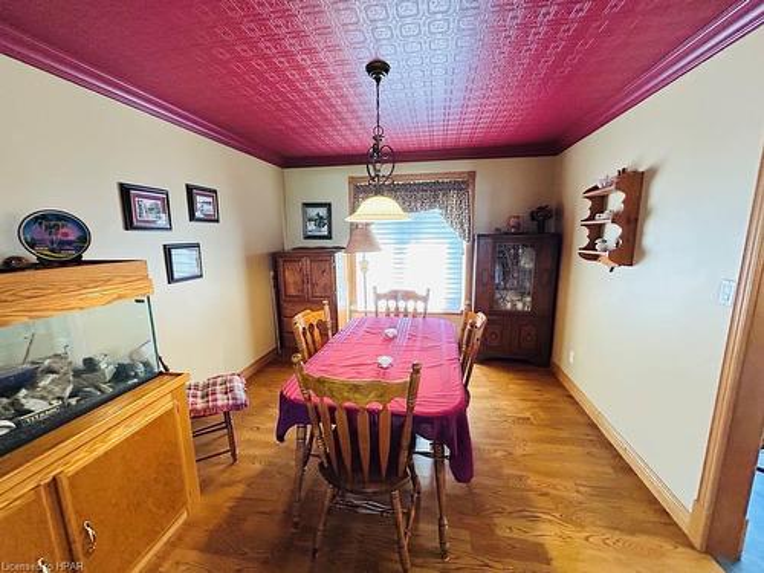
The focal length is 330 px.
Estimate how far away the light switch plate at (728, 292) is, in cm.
143.7
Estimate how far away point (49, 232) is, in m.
1.527
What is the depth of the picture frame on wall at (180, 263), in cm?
256.4
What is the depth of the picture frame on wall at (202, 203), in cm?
277.9
